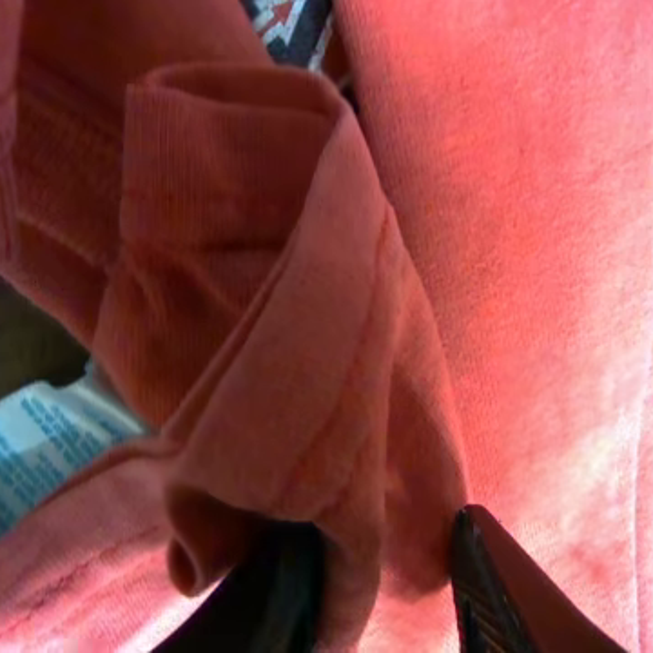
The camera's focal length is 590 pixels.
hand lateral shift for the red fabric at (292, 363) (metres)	left by 0.011
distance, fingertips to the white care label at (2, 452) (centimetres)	6.0
